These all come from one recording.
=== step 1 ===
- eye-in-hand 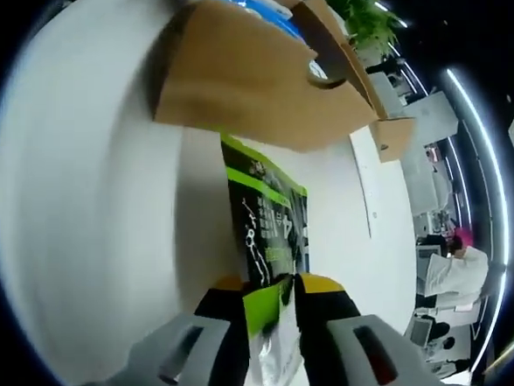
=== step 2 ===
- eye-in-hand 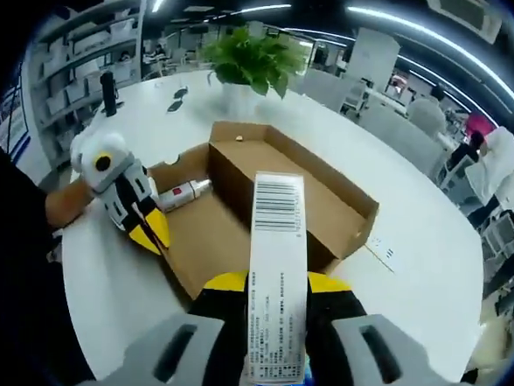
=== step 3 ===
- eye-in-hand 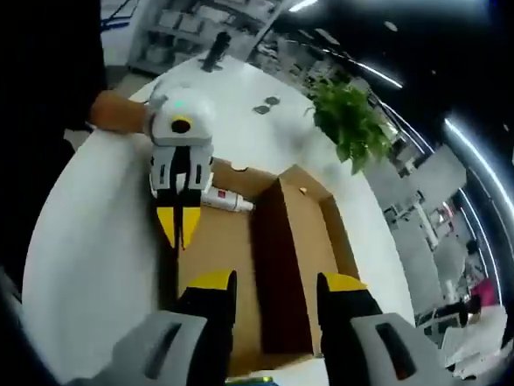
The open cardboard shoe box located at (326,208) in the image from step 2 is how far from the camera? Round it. 29 centimeters
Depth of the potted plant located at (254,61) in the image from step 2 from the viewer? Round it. 48 centimeters
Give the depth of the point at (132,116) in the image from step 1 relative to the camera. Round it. 11 centimeters
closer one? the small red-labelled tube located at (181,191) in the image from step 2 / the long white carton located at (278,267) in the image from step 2 the long white carton
